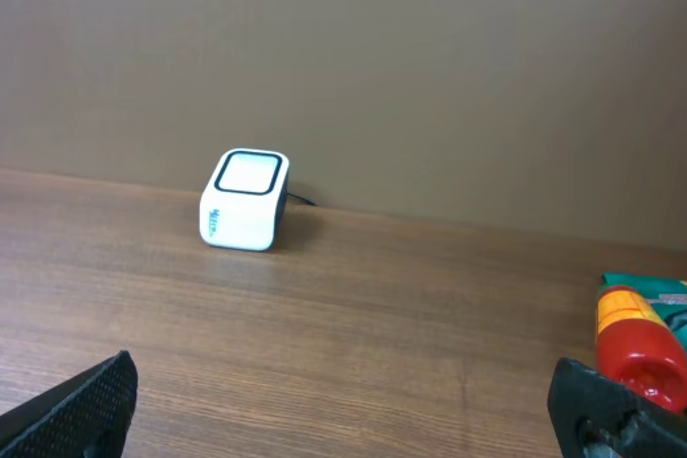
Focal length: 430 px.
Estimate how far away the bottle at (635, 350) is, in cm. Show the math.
Real size: about 10.4 cm
Edge pixels: (599, 306), (682, 409)
Size in pixels = sqrt((682 - 599)^2 + (409 - 306)^2) = 132 px
Distance = focal length * real size / size in pixels = 430 * 10.4 / 132 = 33.9 cm
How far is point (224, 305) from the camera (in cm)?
41.5
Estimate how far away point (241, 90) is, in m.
0.588
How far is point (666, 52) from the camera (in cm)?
50.9
